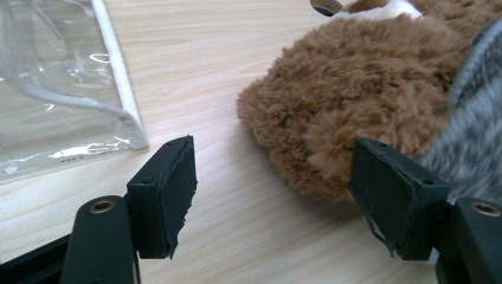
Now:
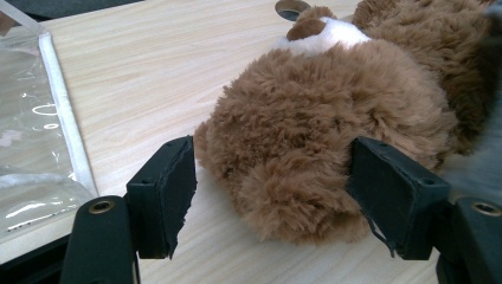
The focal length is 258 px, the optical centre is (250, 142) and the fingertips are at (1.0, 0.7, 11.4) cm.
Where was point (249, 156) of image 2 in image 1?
[314, 102]
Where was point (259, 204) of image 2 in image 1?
[329, 146]
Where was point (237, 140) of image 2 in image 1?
[303, 87]
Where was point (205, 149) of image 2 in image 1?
[255, 106]
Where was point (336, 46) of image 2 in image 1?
[403, 15]
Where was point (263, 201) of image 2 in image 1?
[333, 145]
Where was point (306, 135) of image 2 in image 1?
[378, 81]
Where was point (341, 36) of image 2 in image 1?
[406, 9]
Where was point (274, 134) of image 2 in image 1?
[343, 81]
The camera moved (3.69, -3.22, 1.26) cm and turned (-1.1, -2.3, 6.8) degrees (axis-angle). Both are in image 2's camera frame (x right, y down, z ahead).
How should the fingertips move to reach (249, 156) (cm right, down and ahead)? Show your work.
Same point in image 1: (314, 102)
Lens distortion: small
Without the rotation = (314, 102) rotated by (1.1, 2.3, -6.8) degrees = (320, 88)
Parallax in x = 320 - 249 = 71 px
Pixels from centre = 320 - 250 = 70 px
Depth = (focal length * move right - pixels from centre * move ahead) / parallax = (258 * 3.69 - 70 * 1.26) / 71 = (952.02 - 88.2) / 71 = 863.82 / 71 = 12.2 cm
Right of the camera = (x - centre x) * depth / focal length = (249 - 250) * 12.2 / 258 = 0.0 cm
Down from the camera = (y - centre y) * depth / focal length = (156 - 142) * 12.2 / 258 = 0.7 cm
From the fingertips = (right, down, depth) - fingertips = (0.0, 0.7, 12.2) - (1.0, 0.7, 11.4) = (-1.0, 0.0, 0.8) cm
Between the fingers? maybe
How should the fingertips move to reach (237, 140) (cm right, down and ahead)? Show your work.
Same point in image 1: (303, 87)
Lens distortion: small
Without the rotation = (303, 87) rotated by (1.1, 2.3, -6.8) degrees = (307, 75)
Parallax in x = 307 - 237 = 70 px
Pixels from centre = 307 - 250 = 57 px
Depth = (focal length * move right - pixels from centre * move ahead) / parallax = (258 * 3.69 - 57 * 1.26) / 70 = (952.02 - 71.82) / 70 = 880.2 / 70 = 12.6 cm
Right of the camera = (x - centre x) * depth / focal length = (237 - 250) * 12.6 / 258 = -0.6 cm
Down from the camera = (y - centre y) * depth / focal length = (140 - 142) * 12.6 / 258 = -0.1 cm
From the fingertips = (right, down, depth) - fingertips = (-0.6, -0.1, 12.6) - (1.0, 0.7, 11.4) = (-1.6, -0.8, 1.2) cm
Between the fingers? maybe
